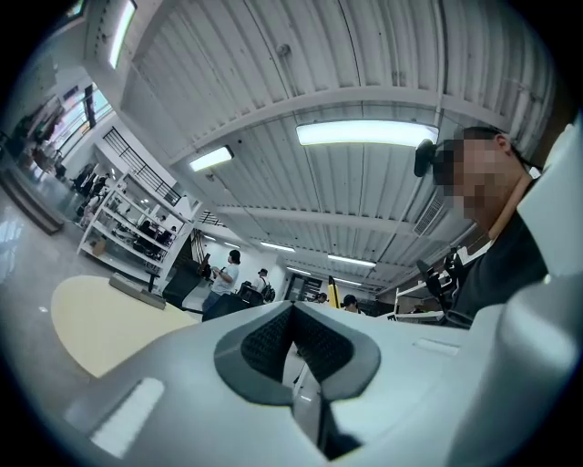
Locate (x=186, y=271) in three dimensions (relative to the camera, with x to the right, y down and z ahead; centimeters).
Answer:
(-147.6, 54.1, 160.8)

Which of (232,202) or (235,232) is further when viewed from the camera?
(235,232)

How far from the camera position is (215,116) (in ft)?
4.644

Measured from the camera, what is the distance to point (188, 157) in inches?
90.20

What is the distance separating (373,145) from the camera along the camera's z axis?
1.219 meters

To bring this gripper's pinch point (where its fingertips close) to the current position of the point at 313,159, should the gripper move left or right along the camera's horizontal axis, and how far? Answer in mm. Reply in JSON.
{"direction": "right", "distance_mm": 279}

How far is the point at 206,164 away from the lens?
1847 millimetres

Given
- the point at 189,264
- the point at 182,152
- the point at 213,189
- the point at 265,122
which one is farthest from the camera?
the point at 213,189

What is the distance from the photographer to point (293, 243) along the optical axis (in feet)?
14.917

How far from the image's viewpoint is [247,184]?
2631 millimetres

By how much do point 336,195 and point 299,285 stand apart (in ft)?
13.262

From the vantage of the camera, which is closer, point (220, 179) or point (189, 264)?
point (189, 264)

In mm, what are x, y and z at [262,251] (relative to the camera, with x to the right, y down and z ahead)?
(-1195, 763, 5517)

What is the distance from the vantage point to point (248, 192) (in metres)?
2.868

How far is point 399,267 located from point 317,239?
2.543 metres

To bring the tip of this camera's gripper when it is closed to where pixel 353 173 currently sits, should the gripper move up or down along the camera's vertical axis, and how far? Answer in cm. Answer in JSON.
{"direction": "up", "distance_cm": 83.0}

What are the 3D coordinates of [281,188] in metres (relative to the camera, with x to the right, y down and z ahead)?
(-0.199, -0.802, 2.413)

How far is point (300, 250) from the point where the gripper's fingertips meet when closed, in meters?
4.520

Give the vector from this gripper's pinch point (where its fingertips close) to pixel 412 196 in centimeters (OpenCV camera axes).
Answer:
(142.5, -48.5, 119.7)

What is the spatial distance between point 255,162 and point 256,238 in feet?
11.599

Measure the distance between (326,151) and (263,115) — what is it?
0.834 m

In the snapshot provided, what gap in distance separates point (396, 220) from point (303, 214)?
1.719 m

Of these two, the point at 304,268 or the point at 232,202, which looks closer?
the point at 232,202

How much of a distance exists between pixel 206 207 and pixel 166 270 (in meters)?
2.055

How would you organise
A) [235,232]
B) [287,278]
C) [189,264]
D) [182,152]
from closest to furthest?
[189,264], [182,152], [235,232], [287,278]

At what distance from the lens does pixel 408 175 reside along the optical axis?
131.4cm

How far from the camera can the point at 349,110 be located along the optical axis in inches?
39.83
